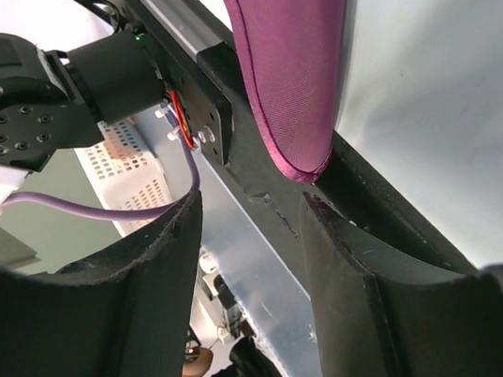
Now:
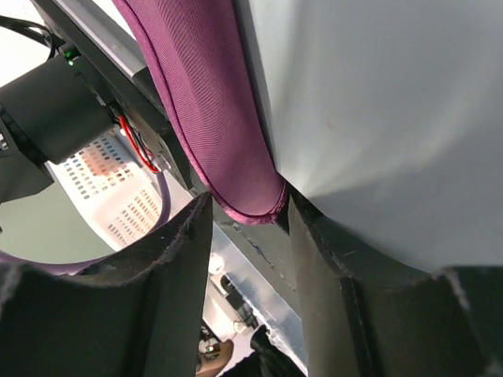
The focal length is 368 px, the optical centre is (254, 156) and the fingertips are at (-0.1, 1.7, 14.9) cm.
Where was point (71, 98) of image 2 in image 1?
[135, 67]
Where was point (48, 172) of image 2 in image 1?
[100, 130]
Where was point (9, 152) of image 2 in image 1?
[77, 103]
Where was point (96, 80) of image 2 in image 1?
[159, 55]
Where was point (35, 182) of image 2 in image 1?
[91, 135]
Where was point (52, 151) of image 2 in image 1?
[109, 111]
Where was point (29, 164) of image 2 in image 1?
[90, 117]
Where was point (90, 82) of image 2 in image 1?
[153, 56]
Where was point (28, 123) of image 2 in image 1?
[98, 80]
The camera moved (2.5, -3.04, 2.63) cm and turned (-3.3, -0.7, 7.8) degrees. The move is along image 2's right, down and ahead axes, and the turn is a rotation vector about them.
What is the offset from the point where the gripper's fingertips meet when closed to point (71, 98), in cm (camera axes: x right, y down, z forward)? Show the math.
In image 1: (135, 67)
Lens distortion: small
Without the rotation = (135, 67) rotated by (3.3, 0.7, -7.8) degrees = (126, 62)
Parallax in x = 126 - 71 = 55 px
Pixels from centre = 126 - 254 = -128 px
Depth = (focal length × move right - pixels from centre × move ahead) / parallax = (368 × 2.5 - (-128) × 2.63) / 55 = (920 - (-336.64)) / 55 = 1256.64 / 55 = 22.8 cm
Right of the camera = (x - centre x) × depth / focal length = (71 - 254) × 22.8 / 368 = -11.3 cm
Down from the camera = (y - centre y) × depth / focal length = (98 - 156) × 22.8 / 368 = -3.6 cm
From the fingertips = (right, down, depth) - fingertips = (-11.3, -3.6, 22.8) - (-0.1, 1.7, 14.9) = (-11.2, -5.3, 7.9) cm
Is that point where the fingertips would close? no
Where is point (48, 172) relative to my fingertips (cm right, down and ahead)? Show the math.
In image 1: (100, 130)
Lens distortion: small
Without the rotation = (100, 130) rotated by (3.3, 0.7, -7.8) degrees = (101, 130)
Parallax in x = 101 - 48 = 53 px
Pixels from centre = 101 - 254 = -153 px
Depth = (focal length × move right - pixels from centre × move ahead) / parallax = (368 × 2.5 - (-153) × 2.63) / 53 = (920 - (-402.39)) / 53 = 1322.39 / 53 = 25.0 cm
Right of the camera ≈ -14.2 cm
Down from the camera ≈ 1.1 cm
From the fingertips = (right, down, depth) - fingertips = (-14.2, 1.1, 25.0) - (-0.1, 1.7, 14.9) = (-14.1, -0.6, 10.1) cm
Is that point where the fingertips would close? no
